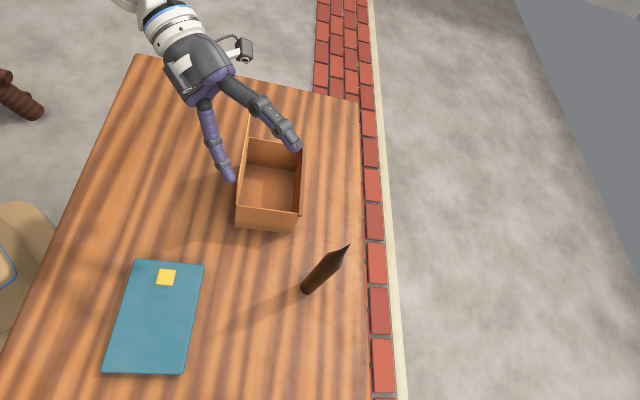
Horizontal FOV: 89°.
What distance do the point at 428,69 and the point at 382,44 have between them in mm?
406

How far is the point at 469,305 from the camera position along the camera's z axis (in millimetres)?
1665

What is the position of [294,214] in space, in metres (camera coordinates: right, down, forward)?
(-0.048, 0.027, 0.611)

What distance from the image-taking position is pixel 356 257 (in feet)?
2.33

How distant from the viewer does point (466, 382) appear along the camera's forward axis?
1.48m

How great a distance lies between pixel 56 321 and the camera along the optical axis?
1.709ft

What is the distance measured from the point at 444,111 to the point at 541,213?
3.064 ft

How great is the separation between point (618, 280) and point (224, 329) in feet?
8.20

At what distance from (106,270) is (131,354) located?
0.16 metres

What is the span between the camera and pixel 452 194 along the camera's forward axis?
1986 millimetres

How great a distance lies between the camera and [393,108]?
2207 mm

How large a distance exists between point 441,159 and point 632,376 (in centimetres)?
153.1

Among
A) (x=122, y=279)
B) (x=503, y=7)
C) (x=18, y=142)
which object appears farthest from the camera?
(x=503, y=7)

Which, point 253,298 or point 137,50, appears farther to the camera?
point 137,50

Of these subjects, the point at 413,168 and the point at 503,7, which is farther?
the point at 503,7

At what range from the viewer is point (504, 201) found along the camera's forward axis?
2.08 metres

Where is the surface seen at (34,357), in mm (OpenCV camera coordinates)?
(-434, 240, 494)

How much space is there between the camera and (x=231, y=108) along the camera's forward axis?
809mm

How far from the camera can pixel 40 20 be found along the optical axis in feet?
5.86

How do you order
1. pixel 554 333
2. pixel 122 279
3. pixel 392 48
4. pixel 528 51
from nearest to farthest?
pixel 122 279, pixel 554 333, pixel 392 48, pixel 528 51

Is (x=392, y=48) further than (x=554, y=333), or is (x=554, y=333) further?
(x=392, y=48)

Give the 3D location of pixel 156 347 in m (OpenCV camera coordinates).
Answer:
(-0.263, 0.237, 0.521)

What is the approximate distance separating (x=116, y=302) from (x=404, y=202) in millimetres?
1558
